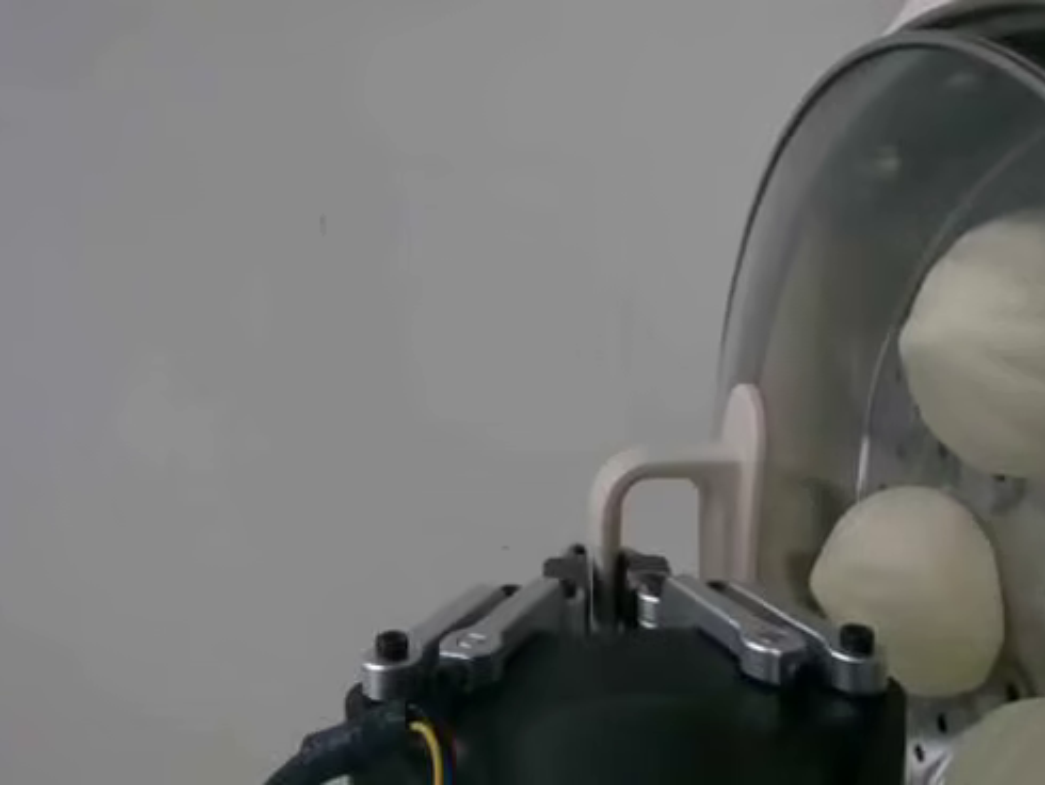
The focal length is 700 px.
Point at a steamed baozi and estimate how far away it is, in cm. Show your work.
Location: (1039, 331)
Edges: (1038, 210), (1038, 476)
Apparent size = 476 - 210 = 266 px
Physical size ≈ 7.2 cm
Depth = focal length · physical size / apparent size = 700 · 7.2 / 266 = 18.9 cm
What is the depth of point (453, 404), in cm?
48.0
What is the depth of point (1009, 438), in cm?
19.0
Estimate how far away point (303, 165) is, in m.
0.45
